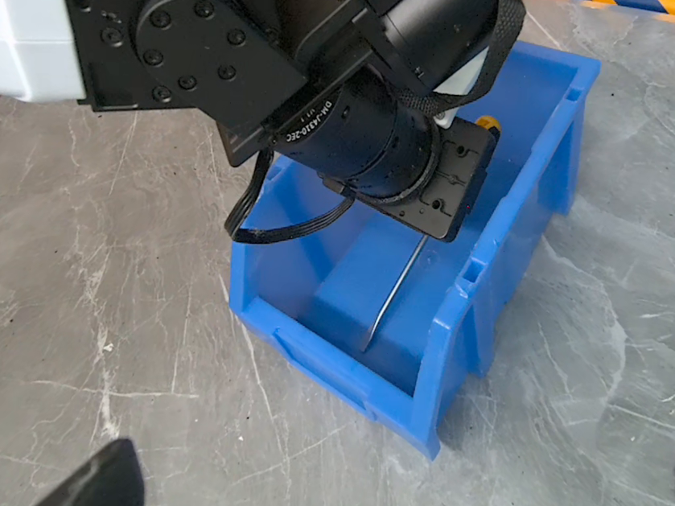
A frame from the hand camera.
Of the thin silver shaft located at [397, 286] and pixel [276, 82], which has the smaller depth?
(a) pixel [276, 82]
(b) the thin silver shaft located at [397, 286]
a
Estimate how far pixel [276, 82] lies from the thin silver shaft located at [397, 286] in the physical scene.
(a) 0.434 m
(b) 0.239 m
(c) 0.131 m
b
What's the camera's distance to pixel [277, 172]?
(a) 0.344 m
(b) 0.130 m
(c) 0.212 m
a
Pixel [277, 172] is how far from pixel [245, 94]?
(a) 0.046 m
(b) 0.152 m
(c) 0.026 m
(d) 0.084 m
b
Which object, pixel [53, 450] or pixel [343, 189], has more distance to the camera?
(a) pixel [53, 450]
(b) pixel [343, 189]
a
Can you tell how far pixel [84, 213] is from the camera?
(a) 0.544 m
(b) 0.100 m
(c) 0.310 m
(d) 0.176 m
a
